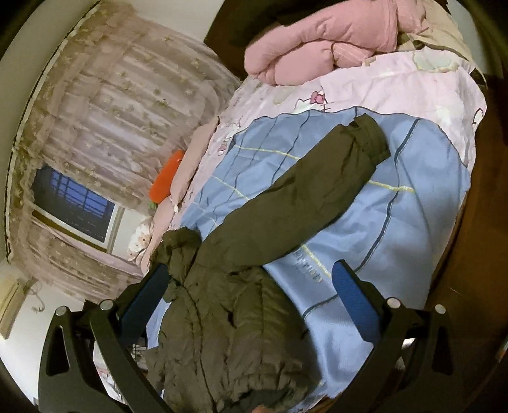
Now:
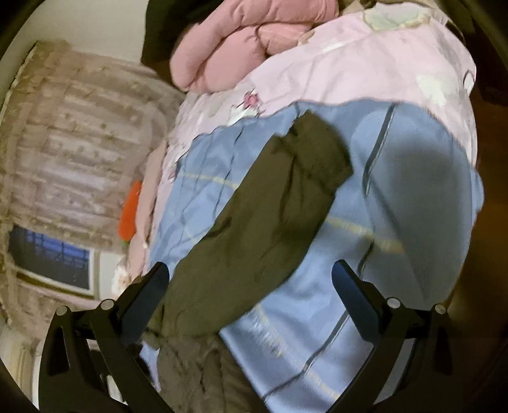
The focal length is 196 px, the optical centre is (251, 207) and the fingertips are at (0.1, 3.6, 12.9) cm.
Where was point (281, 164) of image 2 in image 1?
[346, 140]
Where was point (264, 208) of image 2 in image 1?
[329, 166]
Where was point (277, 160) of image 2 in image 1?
[342, 137]
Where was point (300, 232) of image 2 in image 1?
[351, 186]
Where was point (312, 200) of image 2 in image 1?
[363, 165]
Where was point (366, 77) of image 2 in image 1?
[405, 101]
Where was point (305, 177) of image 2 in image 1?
[360, 150]
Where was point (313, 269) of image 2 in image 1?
[355, 213]
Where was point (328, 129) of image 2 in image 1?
[377, 126]
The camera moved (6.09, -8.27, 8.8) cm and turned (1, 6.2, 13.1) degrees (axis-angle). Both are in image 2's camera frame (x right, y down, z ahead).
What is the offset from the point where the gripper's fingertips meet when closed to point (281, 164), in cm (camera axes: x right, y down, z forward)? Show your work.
In image 1: (346, 140)
Lens distortion: too large to triangulate
Depth by eye ≈ 19.9 cm
Right of the camera ≈ 3.2 cm
Down from the camera ≈ -4.5 cm
Offset = (right, down, depth) - fingertips = (3.2, -4.5, 19.9) - (0.1, 3.6, 12.9) = (3.1, -8.1, 7.0) cm
Between the fingers? no
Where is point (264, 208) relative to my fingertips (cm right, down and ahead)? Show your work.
In image 1: (329, 166)
Lens distortion: too large to triangulate
Depth by eye ≈ 21.4 cm
Right of the camera ≈ 1.3 cm
Down from the camera ≈ 0.2 cm
Offset = (right, down, depth) - fingertips = (1.3, 0.2, 21.4) - (0.1, 3.6, 12.9) = (1.2, -3.4, 8.5) cm
Between the fingers? no
